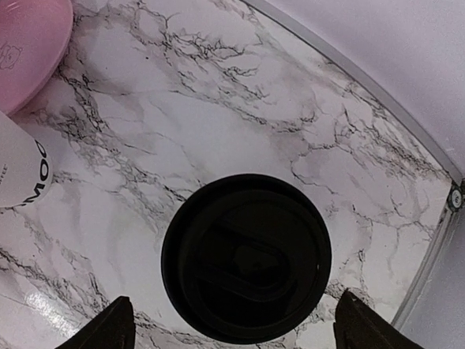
the pink plate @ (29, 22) distance from fingertips:
0.377 metres
fingers-to-cup @ (19, 163) vertical offset, gripper frame:
0.027 metres up
L/R of the cup @ (19, 163) w.r.t. gripper:
Left
